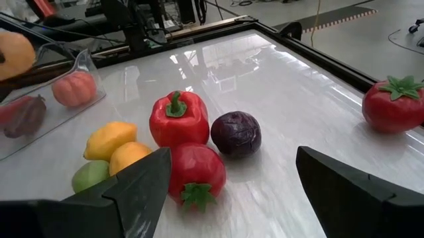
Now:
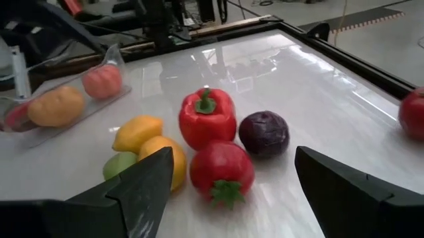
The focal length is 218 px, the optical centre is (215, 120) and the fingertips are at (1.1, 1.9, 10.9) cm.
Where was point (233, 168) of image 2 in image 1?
[203, 170]
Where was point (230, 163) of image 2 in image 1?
[200, 166]
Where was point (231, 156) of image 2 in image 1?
[201, 158]
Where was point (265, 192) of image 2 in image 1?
[239, 192]
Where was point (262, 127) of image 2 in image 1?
[233, 128]
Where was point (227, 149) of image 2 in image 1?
[197, 151]
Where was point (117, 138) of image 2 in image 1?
[88, 146]
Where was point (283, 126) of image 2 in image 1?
[254, 125]
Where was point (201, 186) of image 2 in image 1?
[172, 190]
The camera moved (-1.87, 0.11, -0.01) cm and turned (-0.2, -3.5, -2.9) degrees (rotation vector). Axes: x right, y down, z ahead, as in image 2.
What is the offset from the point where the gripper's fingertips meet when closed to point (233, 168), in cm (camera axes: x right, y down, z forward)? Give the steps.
Match in image 1: (203, 170)
Lens distortion: small
Corrected for the turn = (203, 170) rotated by (0.2, 3.5, 2.9) degrees = (214, 169)
Disparity in x = 214 - 233 = -19 px
Pixels from centre = 214 - 215 = -1 px
Depth = (focal length * move right - pixels from centre * move ahead) / disparity = (218 * (-1.87) - (-1) * (-0.01)) / (-19) = (-407.66 - 0.01) / (-19) = -407.67 / (-19) = 21.5 cm
Right of the camera = (x - centre x) * depth / focal length = (233 - 215) * 21.5 / 218 = 1.8 cm
Down from the camera = (y - centre y) * depth / focal length = (168 - 120) * 21.5 / 218 = 4.7 cm
From the fingertips = (right, down, depth) - fingertips = (1.8, 4.7, 21.5) - (1.1, 1.9, 10.9) = (0.7, 2.8, 10.6) cm
Would closing now pinch that exact spot? no
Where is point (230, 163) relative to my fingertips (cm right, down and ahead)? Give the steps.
Match in image 1: (200, 166)
Lens distortion: small
Corrected for the turn = (200, 166) rotated by (0.2, 3.5, 2.9) degrees = (211, 165)
Disparity in x = 211 - 230 = -19 px
Pixels from centre = 211 - 215 = -4 px
Depth = (focal length * move right - pixels from centre * move ahead) / disparity = (218 * (-1.87) - (-4) * (-0.01)) / (-19) = (-407.66 - 0.04) / (-19) = -407.7 / (-19) = 21.5 cm
Right of the camera = (x - centre x) * depth / focal length = (230 - 215) * 21.5 / 218 = 1.5 cm
Down from the camera = (y - centre y) * depth / focal length = (163 - 120) * 21.5 / 218 = 4.2 cm
From the fingertips = (right, down, depth) - fingertips = (1.5, 4.2, 21.5) - (1.1, 1.9, 10.9) = (0.4, 2.3, 10.6) cm
Would closing now pinch that exact spot? no
